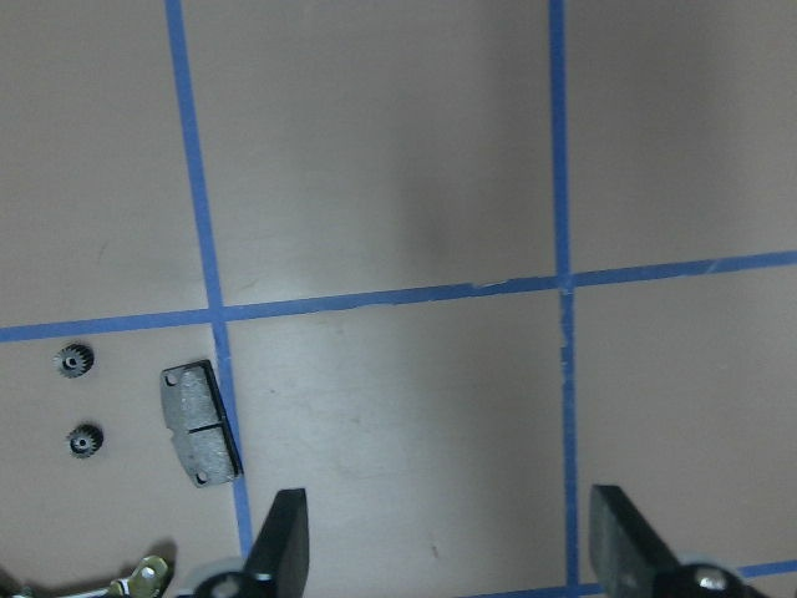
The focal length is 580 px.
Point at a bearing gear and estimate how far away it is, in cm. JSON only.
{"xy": [72, 360], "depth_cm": 42.5}
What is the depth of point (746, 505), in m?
0.460
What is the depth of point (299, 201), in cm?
41.8
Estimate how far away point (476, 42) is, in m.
0.406
